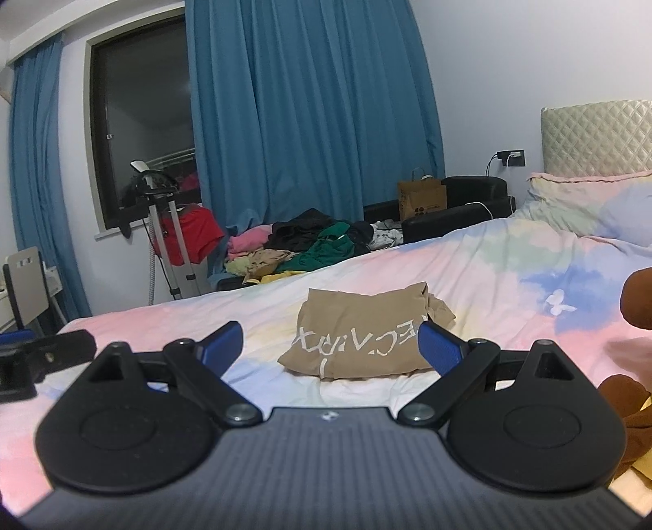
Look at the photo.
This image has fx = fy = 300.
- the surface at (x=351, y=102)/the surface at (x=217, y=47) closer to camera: surface at (x=217, y=47)
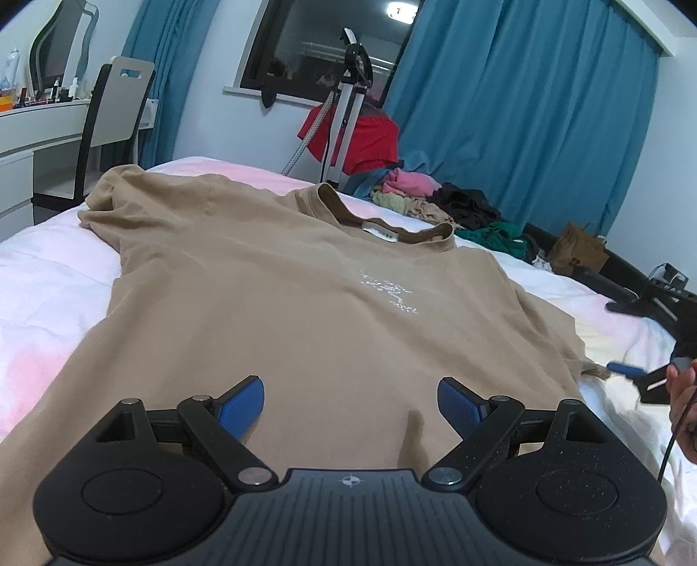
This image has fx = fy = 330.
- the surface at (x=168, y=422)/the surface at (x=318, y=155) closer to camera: surface at (x=168, y=422)
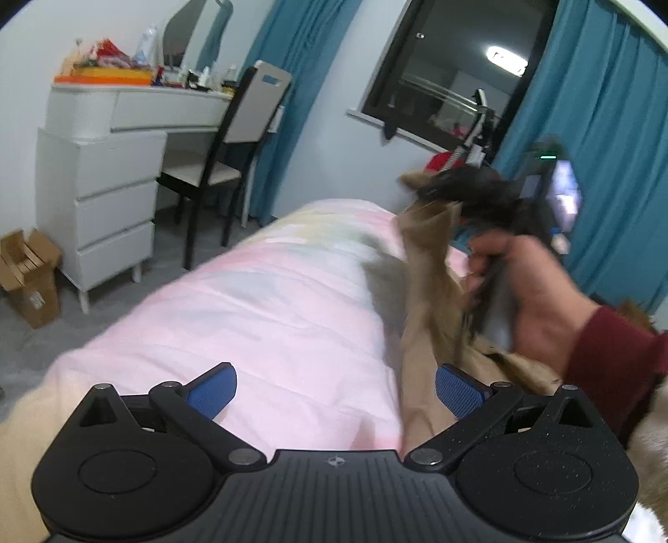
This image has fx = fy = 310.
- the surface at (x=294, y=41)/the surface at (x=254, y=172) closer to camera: surface at (x=294, y=41)
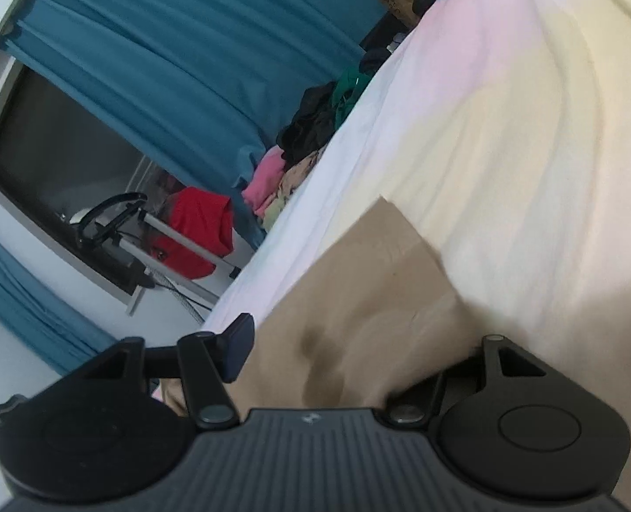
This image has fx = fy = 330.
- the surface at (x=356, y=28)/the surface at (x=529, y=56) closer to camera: surface at (x=529, y=56)
